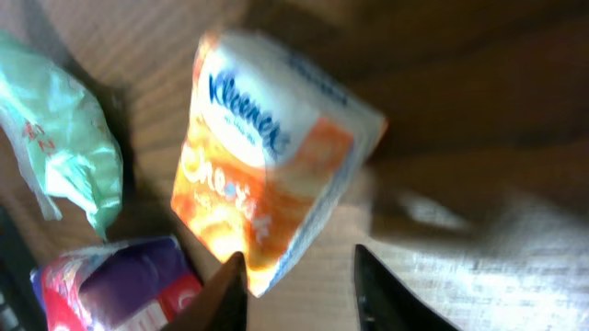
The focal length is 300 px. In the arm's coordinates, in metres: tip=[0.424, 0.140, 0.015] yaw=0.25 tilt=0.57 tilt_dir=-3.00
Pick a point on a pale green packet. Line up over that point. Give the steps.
Pale green packet: at (51, 116)
Going straight down, the gripper lands at: (326, 236)
Error right in the picture: about -0.146 m
Error up in the picture: about 0.034 m
Picture right, in the arm's axes = (cos(yaw), sin(yaw)) = (cos(0.25), sin(0.25)) = (0.969, 0.247)
Picture up, in the arm's axes = (-sin(yaw), cos(yaw)) = (-0.247, 0.969)
Move = error right * picture right + error up * picture up = -0.146 * (0.969, 0.247) + 0.034 * (-0.247, 0.969) = (-0.150, -0.003) m
Target = tip + move = (0.424, 0.140) + (-0.150, -0.003) = (0.274, 0.137) m
Length of the move = sqrt((-0.150)^2 + (-0.003)^2) = 0.150 m
Already lined up (within 0.02 m)? 0.150 >= 0.02, so no
